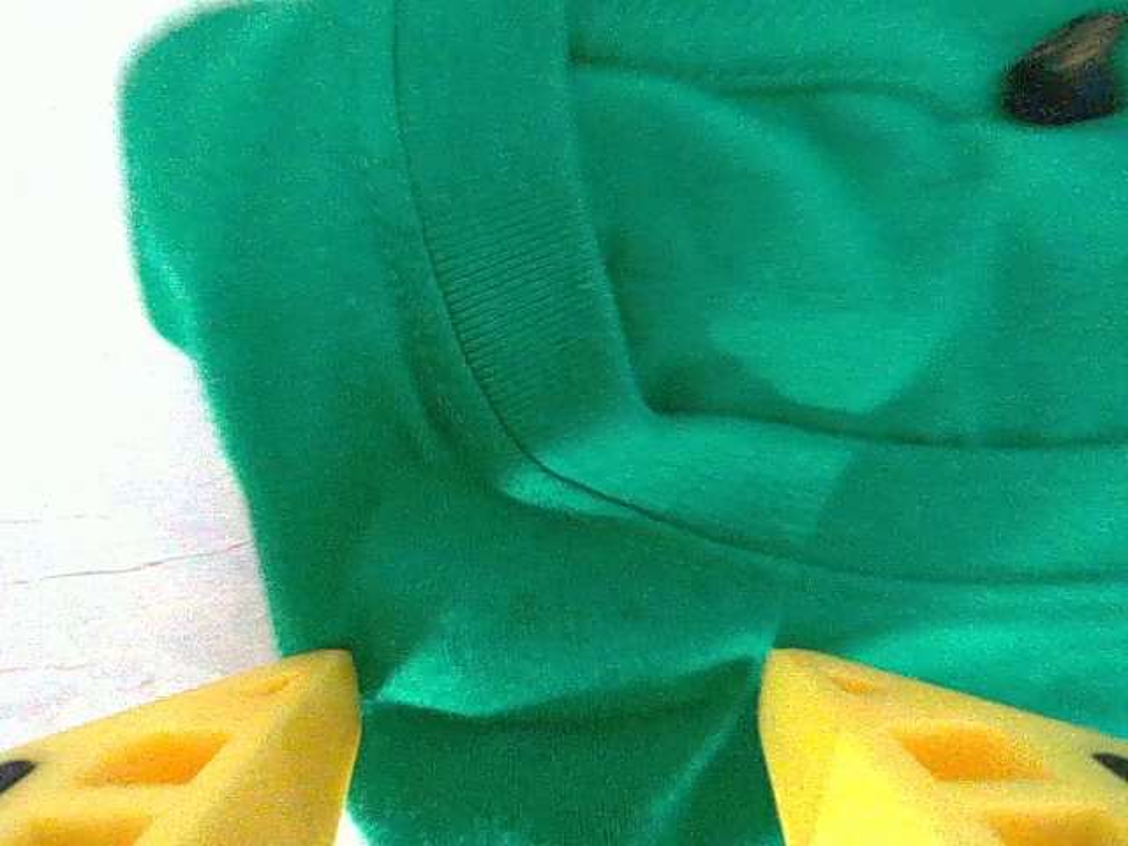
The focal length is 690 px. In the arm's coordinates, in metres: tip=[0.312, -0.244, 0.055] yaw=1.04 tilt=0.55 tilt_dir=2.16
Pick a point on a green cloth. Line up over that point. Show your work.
Green cloth: pixel (644, 344)
Going straight down, the gripper lands at: (554, 681)
Offset right in the picture ≈ 0.015 m
Offset up in the picture ≈ 0.048 m
Picture right, in the arm's axes = (cos(yaw), sin(yaw)) = (cos(1.04), sin(1.04)) = (0.506, 0.862)
Picture up, in the arm's axes = (-sin(yaw), cos(yaw)) = (-0.862, 0.506)
Move = offset right × picture right + offset up × picture up = 0.015 × (0.506, 0.862) + 0.048 × (-0.862, 0.506) = (-0.034, 0.037) m
Goal = tip + move = (0.312, -0.244) + (-0.034, 0.037) = (0.278, -0.207) m
Distance to move = √((-0.034)² + 0.037²) = 0.050 m
Lined up before the move (within 0.02 m)? 0.050 ≥ 0.02, so no
